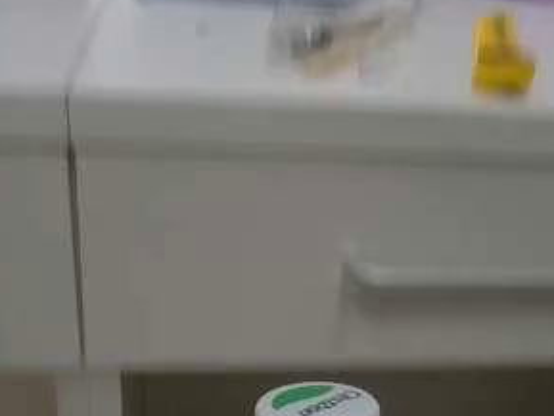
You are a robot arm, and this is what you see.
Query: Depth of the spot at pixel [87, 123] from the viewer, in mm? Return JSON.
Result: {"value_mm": 350}
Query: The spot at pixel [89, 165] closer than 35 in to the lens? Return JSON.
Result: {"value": true}
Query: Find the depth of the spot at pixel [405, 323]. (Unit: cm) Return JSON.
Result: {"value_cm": 40.5}
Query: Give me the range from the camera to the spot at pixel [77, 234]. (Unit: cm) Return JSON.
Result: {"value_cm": 36.9}
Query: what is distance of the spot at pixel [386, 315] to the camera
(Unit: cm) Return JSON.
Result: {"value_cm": 40.2}
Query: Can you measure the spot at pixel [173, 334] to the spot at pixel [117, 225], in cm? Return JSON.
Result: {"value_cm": 6.7}
